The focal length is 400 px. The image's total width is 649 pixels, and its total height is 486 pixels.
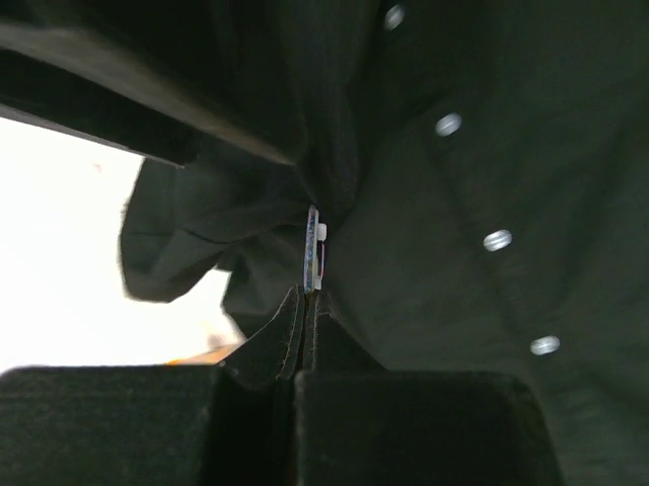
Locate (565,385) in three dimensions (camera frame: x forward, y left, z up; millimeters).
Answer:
(293, -178, -103)

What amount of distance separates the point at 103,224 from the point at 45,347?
0.631 feet

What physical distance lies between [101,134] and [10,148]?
371 millimetres

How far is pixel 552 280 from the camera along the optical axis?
0.276 meters

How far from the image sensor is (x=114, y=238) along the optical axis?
377 millimetres

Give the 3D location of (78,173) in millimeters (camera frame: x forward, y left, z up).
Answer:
(367, 232, 69)

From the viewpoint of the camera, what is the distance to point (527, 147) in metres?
0.256

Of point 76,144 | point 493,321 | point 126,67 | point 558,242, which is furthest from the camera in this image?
point 76,144

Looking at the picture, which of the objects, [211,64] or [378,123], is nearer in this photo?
[211,64]

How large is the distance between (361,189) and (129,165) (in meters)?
0.211

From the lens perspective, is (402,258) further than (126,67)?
Yes

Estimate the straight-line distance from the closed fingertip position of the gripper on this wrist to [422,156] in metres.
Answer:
0.164

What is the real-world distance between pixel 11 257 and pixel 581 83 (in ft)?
1.768

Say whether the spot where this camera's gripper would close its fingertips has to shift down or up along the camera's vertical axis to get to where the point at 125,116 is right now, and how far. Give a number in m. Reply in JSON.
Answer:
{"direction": "up", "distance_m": 0.057}

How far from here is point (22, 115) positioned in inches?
3.71

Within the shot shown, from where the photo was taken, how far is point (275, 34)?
0.101 meters

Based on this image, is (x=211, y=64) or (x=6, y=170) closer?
(x=211, y=64)

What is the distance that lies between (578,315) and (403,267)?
0.127 metres

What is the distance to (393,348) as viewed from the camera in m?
0.327

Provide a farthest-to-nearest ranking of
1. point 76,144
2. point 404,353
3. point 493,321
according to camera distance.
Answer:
1. point 76,144
2. point 404,353
3. point 493,321

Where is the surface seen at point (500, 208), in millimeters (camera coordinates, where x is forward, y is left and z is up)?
(271, -119, 27)

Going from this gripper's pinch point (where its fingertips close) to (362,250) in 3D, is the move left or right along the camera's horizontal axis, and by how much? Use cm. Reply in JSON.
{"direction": "right", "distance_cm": 3.3}

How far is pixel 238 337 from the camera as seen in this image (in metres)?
0.362

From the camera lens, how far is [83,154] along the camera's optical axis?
359 millimetres

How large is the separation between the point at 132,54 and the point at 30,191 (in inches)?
16.49

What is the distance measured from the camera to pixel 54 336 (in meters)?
0.442

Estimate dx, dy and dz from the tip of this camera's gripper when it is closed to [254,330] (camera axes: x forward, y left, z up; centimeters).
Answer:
(17.9, 5.4, -5.0)
